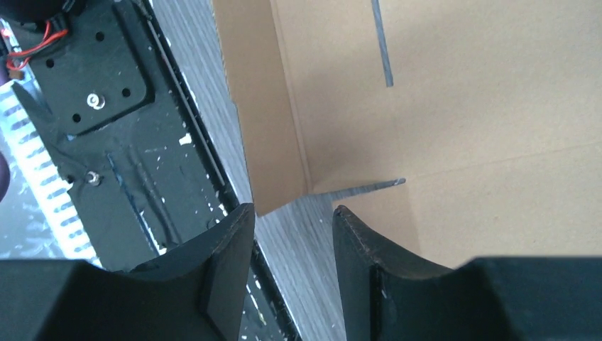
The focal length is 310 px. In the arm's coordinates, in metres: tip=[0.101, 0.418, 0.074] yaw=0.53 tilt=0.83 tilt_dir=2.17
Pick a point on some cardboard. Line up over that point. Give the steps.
Cardboard: pixel (481, 127)
Spot straight below the gripper: (297, 200)
Gap right in the image ≈ 0.117 m
Gap up in the image ≈ 0.045 m
Image right, in the arm's axes = (cos(yaw), sin(yaw)) = (cos(0.53), sin(0.53)) = (0.863, 0.506)
Image up, in the arm's axes = (-sin(yaw), cos(yaw)) = (-0.506, 0.863)
Move = gap right · image right + gap up · image up = 0.117 · (0.863, 0.506) + 0.045 · (-0.506, 0.863) = (0.078, 0.098) m
Goal = tip + move = (0.101, 0.418) + (0.078, 0.098) = (0.179, 0.516) m
Length of the move = √(0.078² + 0.098²) = 0.125 m
Lined up already (within 0.02 m)? 0.125 ≥ 0.02, so no
